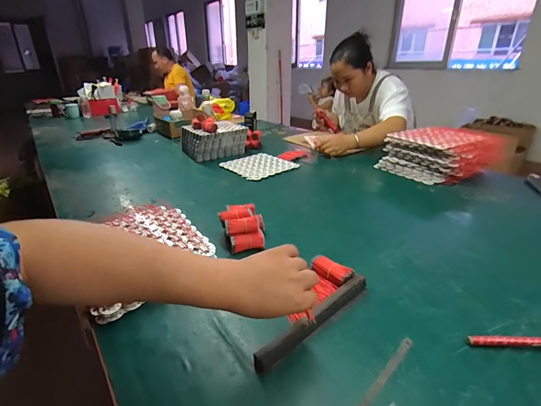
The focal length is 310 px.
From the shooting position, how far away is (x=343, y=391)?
0.38m

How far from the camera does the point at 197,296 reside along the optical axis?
0.34 metres

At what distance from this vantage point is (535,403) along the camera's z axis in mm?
372

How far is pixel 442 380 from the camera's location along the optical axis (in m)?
0.39

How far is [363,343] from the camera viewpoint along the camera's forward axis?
43.7 centimetres

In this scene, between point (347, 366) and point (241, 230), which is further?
point (241, 230)

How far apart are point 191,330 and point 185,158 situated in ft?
3.13

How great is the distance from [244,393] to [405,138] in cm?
94.7

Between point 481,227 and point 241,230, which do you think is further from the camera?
point 481,227

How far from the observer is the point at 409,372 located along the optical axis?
402mm

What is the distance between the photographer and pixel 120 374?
0.39 m

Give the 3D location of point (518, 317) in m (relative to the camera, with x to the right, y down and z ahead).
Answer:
(0.369, 0.170, 0.492)

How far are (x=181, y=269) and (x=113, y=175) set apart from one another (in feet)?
3.18

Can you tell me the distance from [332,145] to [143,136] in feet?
3.53

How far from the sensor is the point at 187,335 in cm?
43.9

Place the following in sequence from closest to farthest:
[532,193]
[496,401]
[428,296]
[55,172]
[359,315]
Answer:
[496,401] → [359,315] → [428,296] → [532,193] → [55,172]

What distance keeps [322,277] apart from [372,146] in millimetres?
875

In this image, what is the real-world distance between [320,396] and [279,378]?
0.05m

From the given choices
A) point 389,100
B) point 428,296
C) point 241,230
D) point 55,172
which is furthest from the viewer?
point 389,100

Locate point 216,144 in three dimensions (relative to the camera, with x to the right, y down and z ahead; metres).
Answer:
(-0.221, -0.235, 1.233)

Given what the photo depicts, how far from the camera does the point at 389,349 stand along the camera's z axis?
0.43 m

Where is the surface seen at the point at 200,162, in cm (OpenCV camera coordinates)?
(-27.9, -15.9, 120.6)

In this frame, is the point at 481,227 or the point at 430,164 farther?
the point at 430,164
